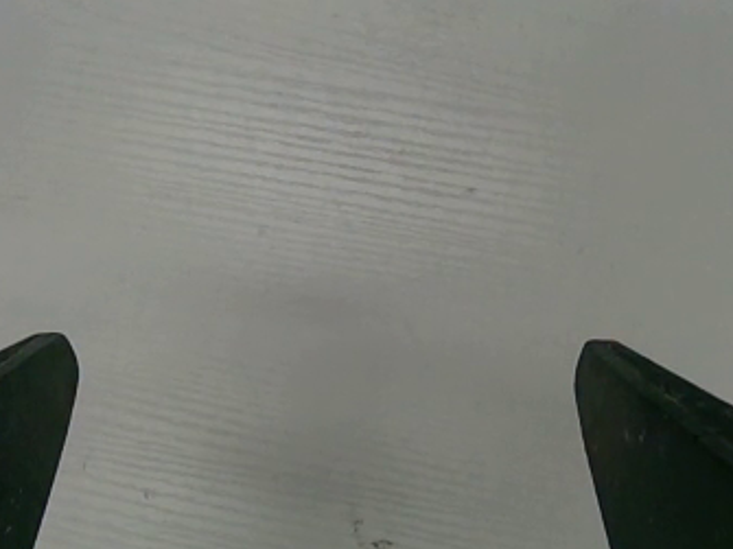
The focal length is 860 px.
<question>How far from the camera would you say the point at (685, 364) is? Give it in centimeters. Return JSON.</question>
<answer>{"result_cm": 31}</answer>
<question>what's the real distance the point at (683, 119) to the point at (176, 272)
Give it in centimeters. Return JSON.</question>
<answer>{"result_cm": 19}</answer>
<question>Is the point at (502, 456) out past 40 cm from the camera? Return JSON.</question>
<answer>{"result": false}</answer>
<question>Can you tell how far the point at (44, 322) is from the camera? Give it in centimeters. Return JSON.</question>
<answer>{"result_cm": 30}</answer>
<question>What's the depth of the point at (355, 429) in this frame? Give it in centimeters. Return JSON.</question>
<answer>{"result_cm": 30}</answer>
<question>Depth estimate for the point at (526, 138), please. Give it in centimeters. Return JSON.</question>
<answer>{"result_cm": 30}</answer>
